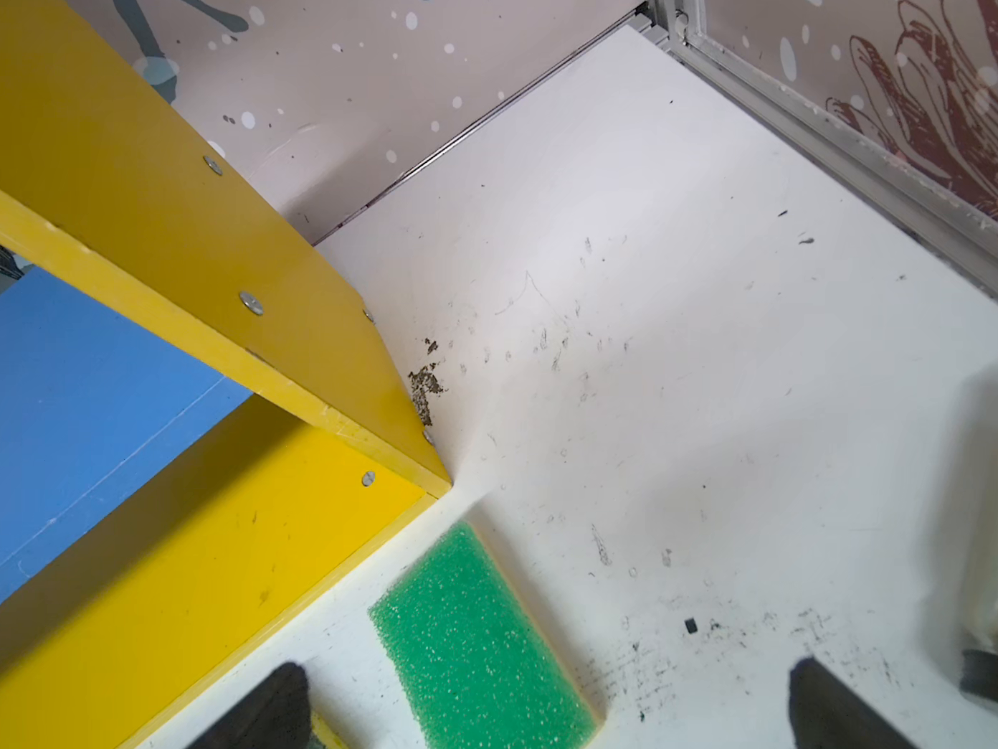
> Gust hitting the blue board seen at (55, 404) on its centre-facing side: would it move right or left in the photo?
left
> If something struck the blue board seen at (55, 404) on its right as seen in the photo, would the blue board seen at (55, 404) move toward the edge or the middle of the frame?
the edge
